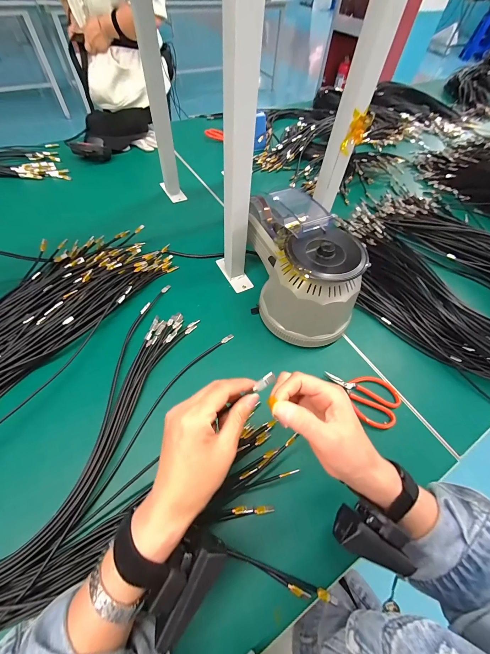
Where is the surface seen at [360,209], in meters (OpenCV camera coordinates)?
(0.295, -0.298, 0.658)

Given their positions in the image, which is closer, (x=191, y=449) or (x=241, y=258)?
(x=191, y=449)

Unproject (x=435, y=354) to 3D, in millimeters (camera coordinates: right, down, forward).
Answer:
(324, 47, 440)

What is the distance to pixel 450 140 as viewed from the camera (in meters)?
1.017

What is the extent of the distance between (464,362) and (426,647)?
370 millimetres

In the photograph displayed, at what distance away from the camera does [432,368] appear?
439 millimetres

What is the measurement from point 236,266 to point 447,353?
0.395 meters

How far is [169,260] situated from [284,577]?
0.526 m

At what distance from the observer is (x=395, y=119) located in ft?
3.374

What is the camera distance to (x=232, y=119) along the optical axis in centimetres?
30.5

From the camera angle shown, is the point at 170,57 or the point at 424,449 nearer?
the point at 424,449

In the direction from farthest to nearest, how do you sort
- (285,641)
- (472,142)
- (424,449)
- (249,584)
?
(472,142)
(424,449)
(285,641)
(249,584)

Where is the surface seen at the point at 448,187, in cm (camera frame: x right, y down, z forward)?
(61.3, -41.8, 77.7)

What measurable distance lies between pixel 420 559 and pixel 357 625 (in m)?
0.084

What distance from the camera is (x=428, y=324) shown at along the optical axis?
45.2 cm

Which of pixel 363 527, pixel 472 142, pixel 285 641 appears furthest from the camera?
pixel 472 142

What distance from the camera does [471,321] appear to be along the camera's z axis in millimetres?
423

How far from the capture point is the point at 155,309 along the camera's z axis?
0.470m

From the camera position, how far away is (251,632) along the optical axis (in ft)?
0.850

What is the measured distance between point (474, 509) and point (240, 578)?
0.255m

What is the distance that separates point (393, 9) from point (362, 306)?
0.387m

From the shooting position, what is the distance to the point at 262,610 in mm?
269

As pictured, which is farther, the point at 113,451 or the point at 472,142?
the point at 472,142
